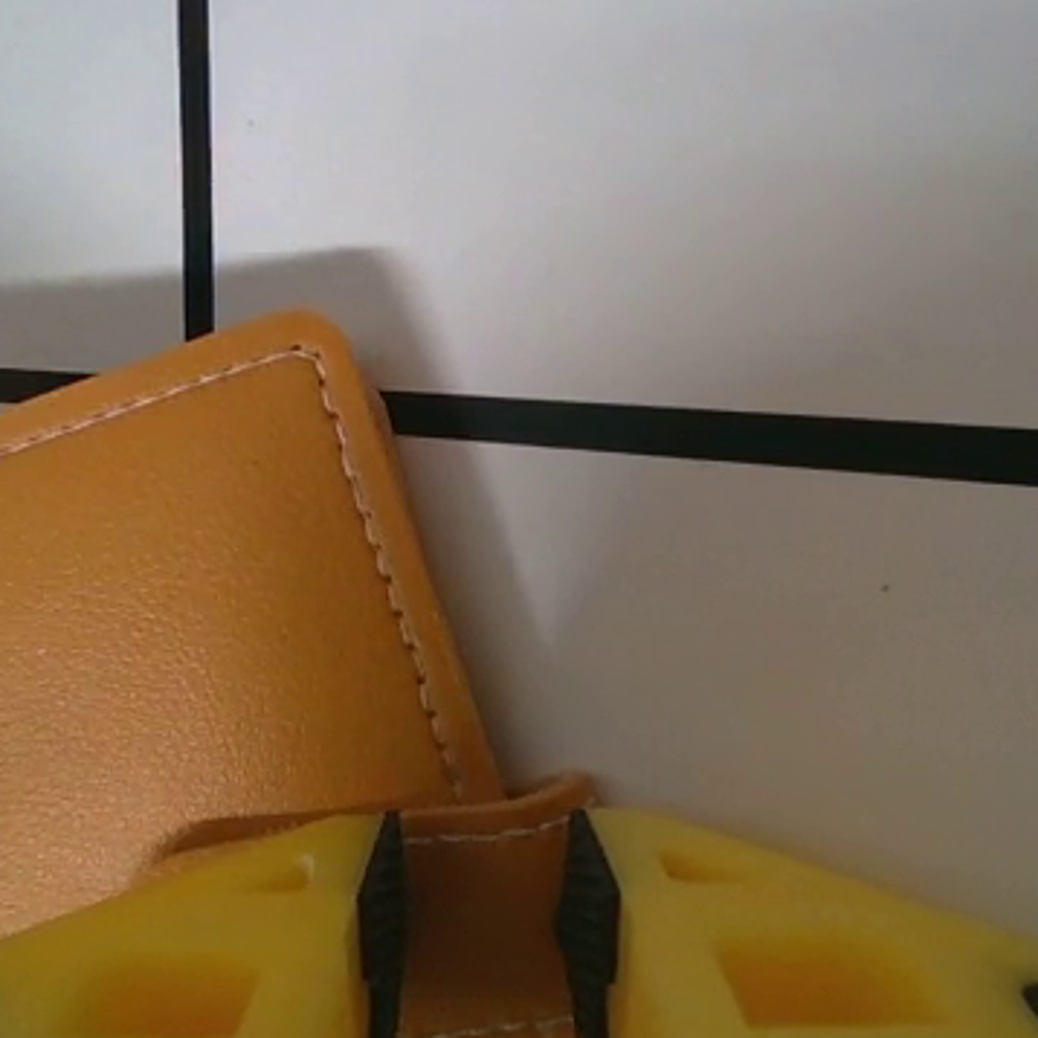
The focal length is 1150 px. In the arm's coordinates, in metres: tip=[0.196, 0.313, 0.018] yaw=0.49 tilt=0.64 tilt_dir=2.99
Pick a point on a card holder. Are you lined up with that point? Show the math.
Card holder: at (65, 645)
Spot straight below the gripper: (491, 872)
Offset right in the picture ≈ -0.037 m
Offset up in the picture ≈ 0.018 m
Picture right, in the arm's axes = (cos(yaw), sin(yaw)) = (cos(0.49), sin(0.49)) = (0.882, 0.471)
Picture up, in the arm's axes = (-sin(yaw), cos(yaw)) = (-0.471, 0.882)
Move = offset right × picture right + offset up × picture up = -0.037 × (0.882, 0.471) + 0.018 × (-0.471, 0.882) = (-0.041, -0.002) m
New position = tip + move = (0.196, 0.313) + (-0.041, -0.002) = (0.155, 0.311) m
Length of the move = √((-0.041)² + (-0.002)²) = 0.041 m
Lined up (within 0.02 m)? 0.041 ≥ 0.02, so no
